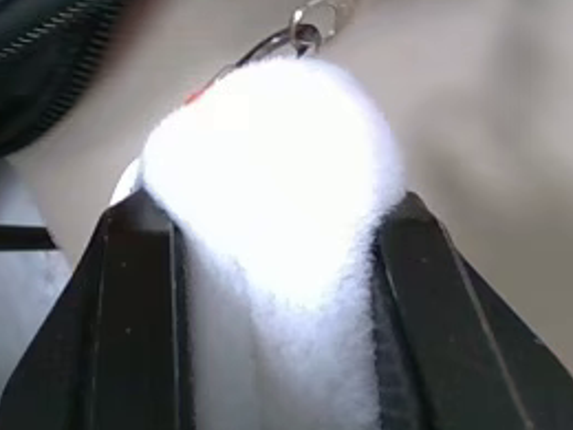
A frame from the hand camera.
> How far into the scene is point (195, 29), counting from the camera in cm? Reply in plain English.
It's about 17.3 cm away.
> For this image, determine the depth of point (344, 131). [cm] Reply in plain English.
Looks like 8.3 cm.
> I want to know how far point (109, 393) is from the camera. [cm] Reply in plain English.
The depth is 6.3 cm.
